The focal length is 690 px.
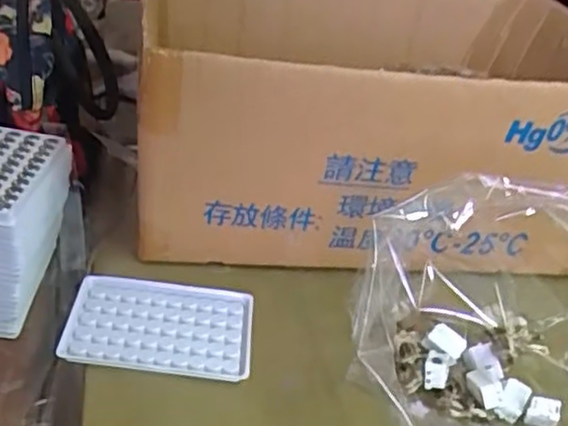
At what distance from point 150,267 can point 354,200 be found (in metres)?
0.169

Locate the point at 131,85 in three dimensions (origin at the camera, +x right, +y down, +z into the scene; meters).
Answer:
(-0.178, -0.146, 0.810)

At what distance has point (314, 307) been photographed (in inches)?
21.19

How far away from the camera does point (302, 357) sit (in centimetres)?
49.0

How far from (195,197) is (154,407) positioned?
0.541 feet

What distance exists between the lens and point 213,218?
53.1cm

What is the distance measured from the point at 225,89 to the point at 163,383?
20.0cm

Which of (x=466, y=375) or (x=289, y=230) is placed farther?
(x=289, y=230)

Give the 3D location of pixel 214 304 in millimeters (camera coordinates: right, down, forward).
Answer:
(-52, 69, 509)

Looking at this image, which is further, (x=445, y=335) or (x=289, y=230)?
(x=289, y=230)

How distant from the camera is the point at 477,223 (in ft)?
1.855

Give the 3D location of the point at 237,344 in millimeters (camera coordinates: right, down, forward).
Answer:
(-33, 93, 479)

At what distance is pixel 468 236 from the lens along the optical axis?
1.876 ft

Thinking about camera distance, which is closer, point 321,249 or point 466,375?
point 466,375

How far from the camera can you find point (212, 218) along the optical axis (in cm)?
53.1

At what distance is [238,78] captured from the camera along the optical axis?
46.6cm

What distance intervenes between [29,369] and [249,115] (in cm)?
24.3

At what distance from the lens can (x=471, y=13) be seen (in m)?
0.786

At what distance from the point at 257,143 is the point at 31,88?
0.206m

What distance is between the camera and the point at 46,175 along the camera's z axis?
0.503 m

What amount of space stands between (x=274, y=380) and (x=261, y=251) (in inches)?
4.95
